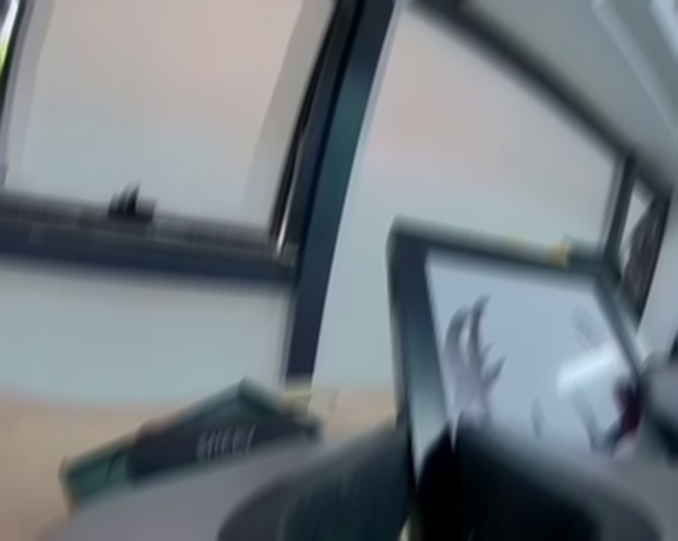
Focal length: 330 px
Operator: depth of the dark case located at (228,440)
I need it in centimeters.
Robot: The camera is 26.9cm from the dark case located at (228,440).
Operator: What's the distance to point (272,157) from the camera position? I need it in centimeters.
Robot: About 92.7cm from the camera.
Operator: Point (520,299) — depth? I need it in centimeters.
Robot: Roughly 13.3cm.
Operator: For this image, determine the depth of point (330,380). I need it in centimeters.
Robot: Somewhere near 101.1cm.
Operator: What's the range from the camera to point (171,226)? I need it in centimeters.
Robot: 88.7cm.
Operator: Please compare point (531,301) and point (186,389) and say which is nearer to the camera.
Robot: Point (531,301) is nearer.
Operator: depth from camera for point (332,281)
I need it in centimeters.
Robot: Maybe 94.5cm.
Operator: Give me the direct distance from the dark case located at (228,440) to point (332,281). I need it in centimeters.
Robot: 68.9cm
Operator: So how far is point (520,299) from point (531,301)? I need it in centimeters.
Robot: That's roughly 0.6cm.
